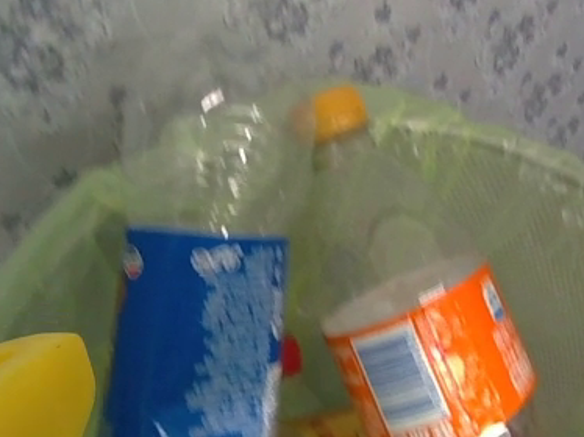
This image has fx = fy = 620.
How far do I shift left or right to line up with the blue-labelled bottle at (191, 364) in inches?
Left 2.2 inches.
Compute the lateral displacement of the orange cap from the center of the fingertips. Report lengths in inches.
Left 0.9 inches.
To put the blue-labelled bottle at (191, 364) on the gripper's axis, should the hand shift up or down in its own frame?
Down.
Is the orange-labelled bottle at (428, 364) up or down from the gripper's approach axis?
Down.
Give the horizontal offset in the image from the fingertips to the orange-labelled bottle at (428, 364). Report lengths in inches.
Right 0.5 inches.
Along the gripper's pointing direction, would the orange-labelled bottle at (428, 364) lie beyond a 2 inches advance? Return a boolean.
True
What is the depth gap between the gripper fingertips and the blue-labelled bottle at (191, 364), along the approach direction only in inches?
Around 2.2 inches.
